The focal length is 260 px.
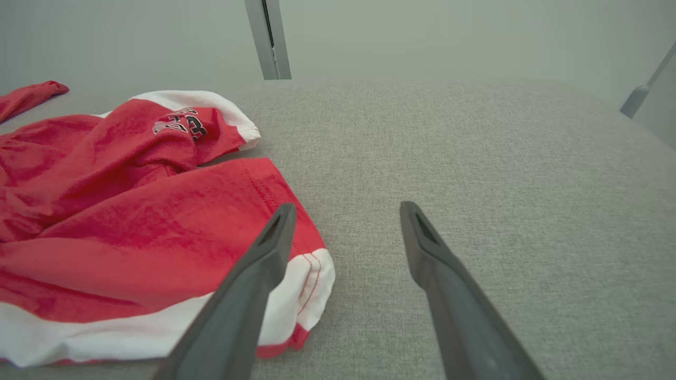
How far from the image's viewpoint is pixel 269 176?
15.9 centimetres

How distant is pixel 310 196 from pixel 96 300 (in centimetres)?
14.6

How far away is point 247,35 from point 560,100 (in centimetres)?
65.6

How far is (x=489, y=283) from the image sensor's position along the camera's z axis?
0.156 meters

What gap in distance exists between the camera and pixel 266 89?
1.215 feet

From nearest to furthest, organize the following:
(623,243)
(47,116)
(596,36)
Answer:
(623,243), (47,116), (596,36)

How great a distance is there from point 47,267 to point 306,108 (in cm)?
25.7

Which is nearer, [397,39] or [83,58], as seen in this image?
[397,39]

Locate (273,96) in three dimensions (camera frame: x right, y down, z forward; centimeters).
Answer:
(-8.5, -12.1, 34.4)

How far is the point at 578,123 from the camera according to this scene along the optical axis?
0.278m

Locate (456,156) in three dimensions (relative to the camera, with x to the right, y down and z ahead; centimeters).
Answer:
(10.8, -2.9, 23.7)

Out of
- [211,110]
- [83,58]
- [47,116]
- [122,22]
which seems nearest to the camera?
[211,110]

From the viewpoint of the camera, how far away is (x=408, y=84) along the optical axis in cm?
36.7

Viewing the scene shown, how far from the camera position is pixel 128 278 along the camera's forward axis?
0.141 meters

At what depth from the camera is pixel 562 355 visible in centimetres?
12.9

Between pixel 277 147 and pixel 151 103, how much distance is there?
0.143m

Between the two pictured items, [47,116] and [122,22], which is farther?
[122,22]

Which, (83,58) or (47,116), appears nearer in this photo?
(47,116)

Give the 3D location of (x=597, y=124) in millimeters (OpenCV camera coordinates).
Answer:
(287, -70, 277)

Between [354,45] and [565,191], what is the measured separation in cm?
57.8

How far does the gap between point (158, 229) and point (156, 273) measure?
3.3 centimetres

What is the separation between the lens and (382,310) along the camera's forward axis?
14.9 cm

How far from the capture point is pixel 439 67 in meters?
0.655
